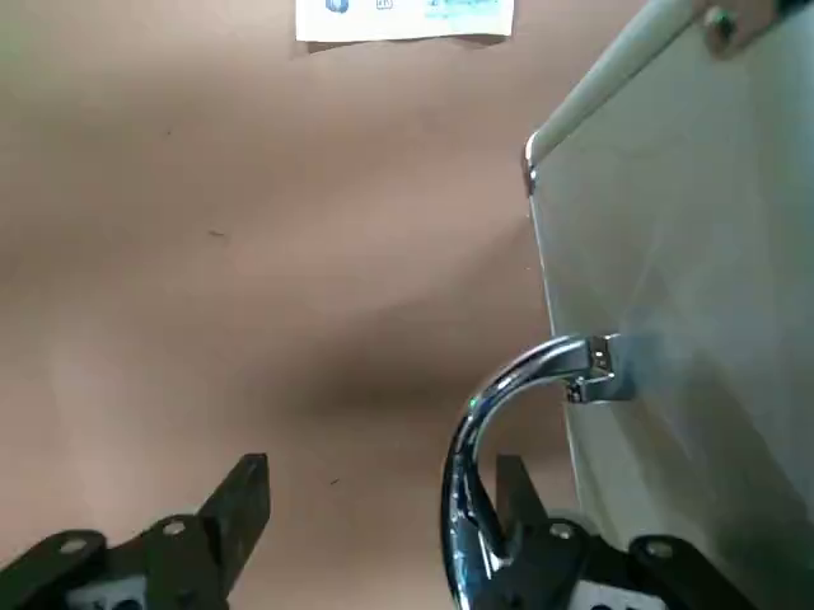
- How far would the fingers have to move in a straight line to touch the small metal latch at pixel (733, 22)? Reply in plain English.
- Distance from the claw tips to the small metal latch at pixel (733, 22) is estimated at 5.5 in.
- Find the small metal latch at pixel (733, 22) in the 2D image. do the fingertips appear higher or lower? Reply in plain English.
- The fingertips are lower in the 2D image.
